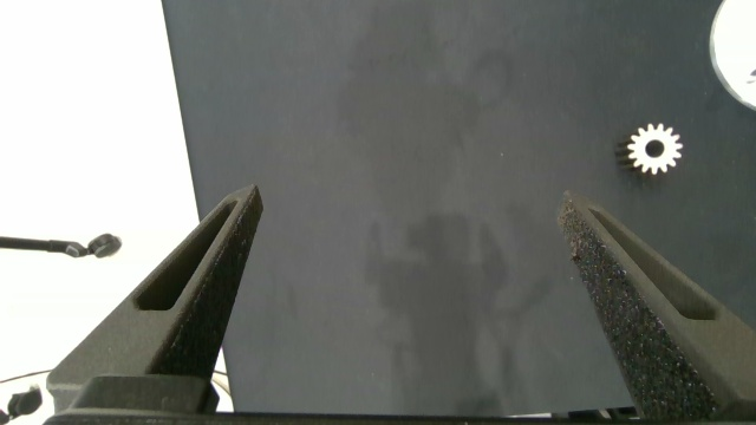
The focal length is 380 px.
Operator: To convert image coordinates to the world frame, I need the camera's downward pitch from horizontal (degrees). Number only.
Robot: 82
